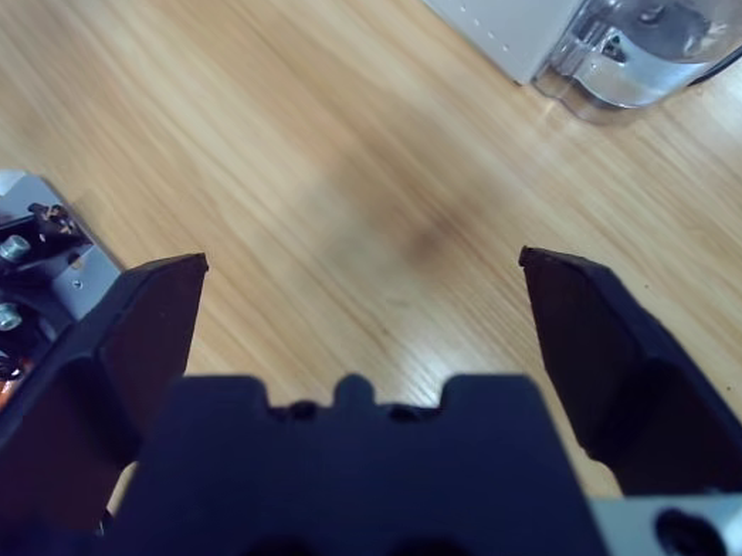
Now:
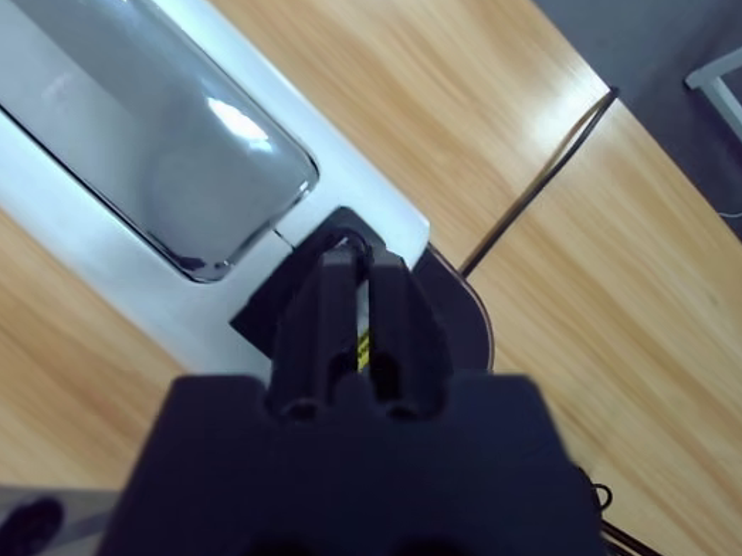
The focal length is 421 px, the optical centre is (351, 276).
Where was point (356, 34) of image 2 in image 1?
out of view
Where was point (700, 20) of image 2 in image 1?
out of view
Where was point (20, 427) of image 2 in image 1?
[276, 141]
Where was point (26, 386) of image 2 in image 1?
[284, 99]
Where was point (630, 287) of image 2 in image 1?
out of view
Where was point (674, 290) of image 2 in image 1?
out of view
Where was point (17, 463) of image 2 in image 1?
[271, 177]
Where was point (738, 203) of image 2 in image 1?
out of view
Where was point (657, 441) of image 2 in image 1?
out of view
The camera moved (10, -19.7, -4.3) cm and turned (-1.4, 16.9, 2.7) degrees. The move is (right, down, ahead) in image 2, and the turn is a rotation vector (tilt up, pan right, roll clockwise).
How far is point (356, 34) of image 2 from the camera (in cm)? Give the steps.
Match in image 1: out of view, so can't triangulate
Depth by eye ~ 36.0 cm
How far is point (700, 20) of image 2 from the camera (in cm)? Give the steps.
Match in image 1: out of view, so can't triangulate
Depth by eye ~ 141.0 cm
